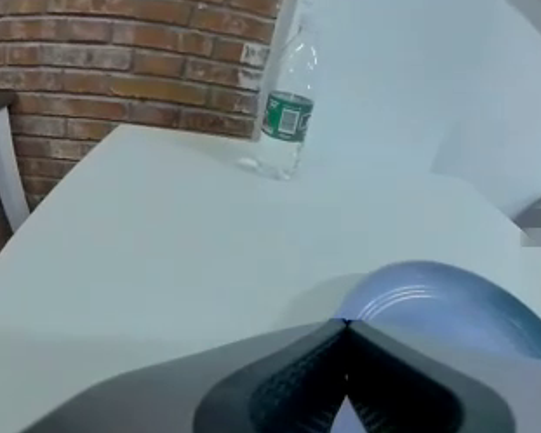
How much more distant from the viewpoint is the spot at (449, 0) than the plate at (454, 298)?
10.4 cm
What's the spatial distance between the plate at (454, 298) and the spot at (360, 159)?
37.4 cm
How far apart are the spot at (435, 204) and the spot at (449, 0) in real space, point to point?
41.3 cm
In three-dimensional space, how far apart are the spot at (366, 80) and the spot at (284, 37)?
17.1 cm
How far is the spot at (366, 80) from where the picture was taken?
43.0 cm
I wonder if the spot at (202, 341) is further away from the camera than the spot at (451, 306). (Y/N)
N
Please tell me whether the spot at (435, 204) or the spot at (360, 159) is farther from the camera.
the spot at (360, 159)
